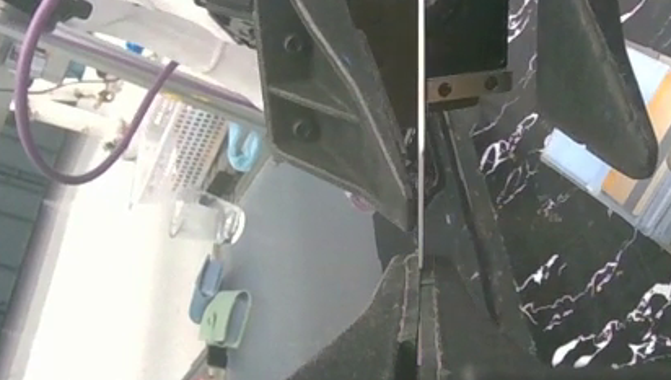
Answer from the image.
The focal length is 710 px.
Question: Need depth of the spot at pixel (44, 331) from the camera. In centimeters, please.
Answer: 248.9 centimeters

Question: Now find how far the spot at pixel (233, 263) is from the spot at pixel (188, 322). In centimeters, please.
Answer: 12.9 centimeters

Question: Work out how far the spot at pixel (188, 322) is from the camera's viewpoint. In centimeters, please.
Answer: 116.4 centimeters

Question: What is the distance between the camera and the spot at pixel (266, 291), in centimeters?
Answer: 96.2 centimeters

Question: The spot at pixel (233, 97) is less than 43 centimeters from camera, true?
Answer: No

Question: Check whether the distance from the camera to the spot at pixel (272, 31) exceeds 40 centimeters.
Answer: No

